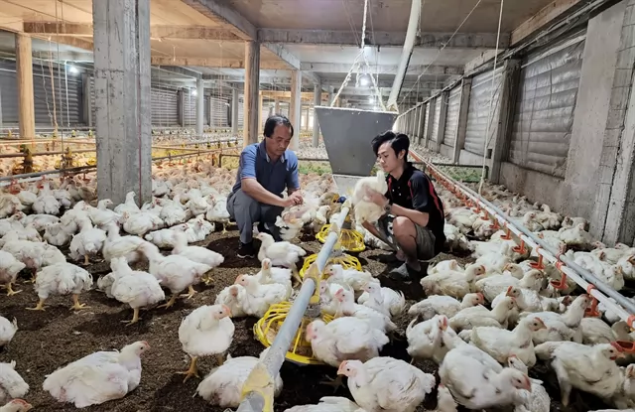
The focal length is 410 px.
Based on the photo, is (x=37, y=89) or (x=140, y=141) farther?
(x=37, y=89)

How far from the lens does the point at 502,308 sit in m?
2.64

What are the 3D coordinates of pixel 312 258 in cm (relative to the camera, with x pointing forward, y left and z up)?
(359, 5, -47)

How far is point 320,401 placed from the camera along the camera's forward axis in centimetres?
185

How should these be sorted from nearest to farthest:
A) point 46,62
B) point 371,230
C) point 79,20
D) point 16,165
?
point 371,230
point 16,165
point 79,20
point 46,62

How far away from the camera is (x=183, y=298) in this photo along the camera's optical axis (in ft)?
10.5

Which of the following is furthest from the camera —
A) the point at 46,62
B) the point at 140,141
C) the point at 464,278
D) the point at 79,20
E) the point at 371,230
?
the point at 46,62

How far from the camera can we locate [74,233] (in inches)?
168

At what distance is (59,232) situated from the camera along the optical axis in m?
4.19

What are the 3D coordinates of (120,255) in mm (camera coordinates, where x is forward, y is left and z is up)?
(3439, 1671, -421)

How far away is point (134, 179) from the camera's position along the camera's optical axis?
5125mm

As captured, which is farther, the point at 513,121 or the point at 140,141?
the point at 513,121

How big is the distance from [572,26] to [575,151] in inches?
74.5

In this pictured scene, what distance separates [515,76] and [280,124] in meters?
7.14

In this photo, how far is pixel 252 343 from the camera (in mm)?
2586

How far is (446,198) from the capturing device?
7.12m

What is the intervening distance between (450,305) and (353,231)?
2.06 metres

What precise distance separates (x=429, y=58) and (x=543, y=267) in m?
10.6

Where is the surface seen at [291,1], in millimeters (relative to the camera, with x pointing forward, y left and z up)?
(7578, 491, 3821)

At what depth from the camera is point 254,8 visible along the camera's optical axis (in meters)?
8.21

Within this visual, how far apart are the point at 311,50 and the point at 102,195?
9.54 metres

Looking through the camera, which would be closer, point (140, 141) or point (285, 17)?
point (140, 141)

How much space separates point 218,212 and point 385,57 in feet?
33.4
